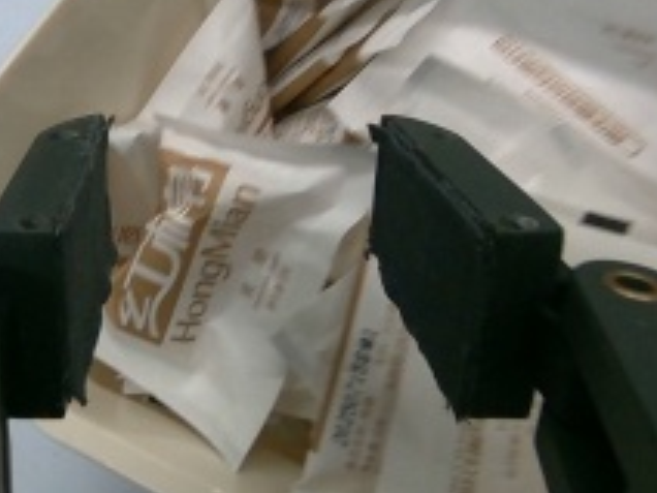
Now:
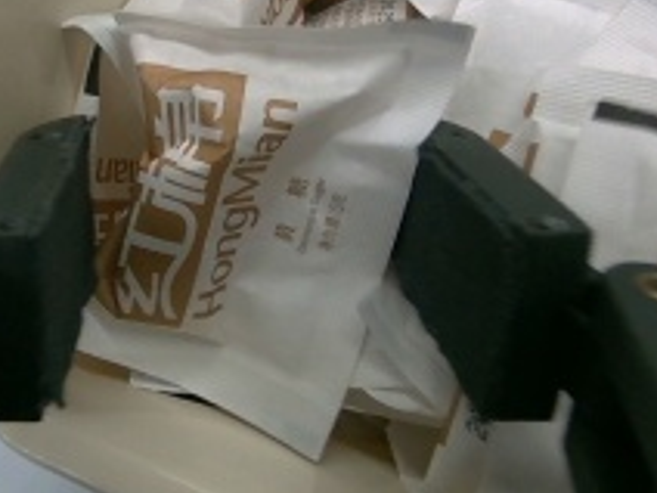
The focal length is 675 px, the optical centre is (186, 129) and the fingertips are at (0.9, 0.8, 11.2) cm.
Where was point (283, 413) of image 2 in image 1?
[224, 431]
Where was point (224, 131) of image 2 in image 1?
[206, 201]
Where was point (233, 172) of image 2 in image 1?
[210, 231]
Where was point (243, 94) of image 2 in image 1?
[224, 178]
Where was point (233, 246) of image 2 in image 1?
[208, 291]
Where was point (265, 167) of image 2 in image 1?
[235, 234]
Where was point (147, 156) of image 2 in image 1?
[154, 214]
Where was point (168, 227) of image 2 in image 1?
[161, 264]
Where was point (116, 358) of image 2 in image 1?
[117, 364]
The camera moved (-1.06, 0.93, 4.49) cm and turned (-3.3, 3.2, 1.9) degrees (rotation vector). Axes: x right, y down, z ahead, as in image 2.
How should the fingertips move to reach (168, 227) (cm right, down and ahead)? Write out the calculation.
In image 1: (161, 264)
Lens distortion: small
With the camera's turn undone = (161, 264) rotated by (3.3, -3.2, -1.9) degrees = (127, 226)
Parallax in x = 127 - 168 = -41 px
Pixels from centre = 127 - 186 = -59 px
Depth = (focal length * move right - pixels from centre * move ahead) / parallax = (675 * (-1.06) - (-59) * 4.49) / (-41) = (-715.5 - (-264.91)) / (-41) = -450.59 / (-41) = 11.0 cm
Right of the camera = (x - centre x) * depth / focal length = (168 - 186) * 11.0 / 675 = -0.3 cm
Down from the camera = (y - centre y) * depth / focal length = (227 - 129) * 11.0 / 675 = 1.6 cm
From the fingertips = (right, down, depth) - fingertips = (-0.3, 1.6, 11.0) - (0.9, 0.8, 11.2) = (-1.2, 0.8, -0.2) cm
Between the fingers? yes
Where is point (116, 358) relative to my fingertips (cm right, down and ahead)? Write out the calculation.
In image 1: (117, 364)
Lens distortion: small, but the point shifts too little to triangulate reliably
Estimated depth ~ 10.8 cm
Right of the camera = (x - centre x) * depth / focal length = (116 - 186) * 10.8 / 675 = -1.1 cm
Down from the camera = (y - centre y) * depth / focal length = (358 - 129) * 10.8 / 675 = 3.7 cm
From the fingertips = (right, down, depth) - fingertips = (-1.1, 3.7, 10.8) - (0.9, 0.8, 11.2) = (-2.0, 2.9, -0.4) cm
Between the fingers? no
